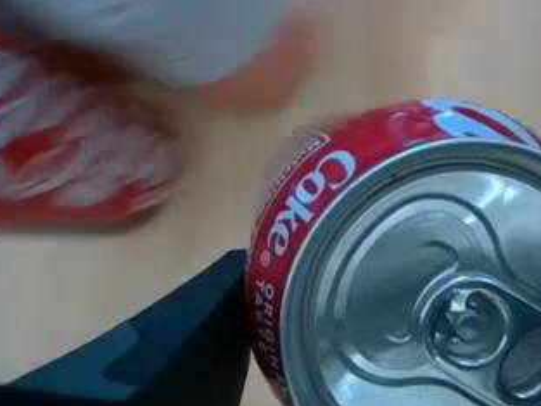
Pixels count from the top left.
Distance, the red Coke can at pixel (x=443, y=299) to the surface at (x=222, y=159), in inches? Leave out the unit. 13.6
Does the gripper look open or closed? Hard to tell; only one finger is clearly visible
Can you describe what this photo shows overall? A red Coke can is seen from above at the right, with its silver lid and pull tab in view and a dark gripper finger beside it. Behind it on a pale tan surface are a blurry red and white object at the left and a blurry whitish and orange-red shape near the top.
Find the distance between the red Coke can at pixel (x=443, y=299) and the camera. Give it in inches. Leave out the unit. 3.1
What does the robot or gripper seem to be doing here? Apparently picking up or moving a soda can
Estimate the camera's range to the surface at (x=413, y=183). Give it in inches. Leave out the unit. 3.1
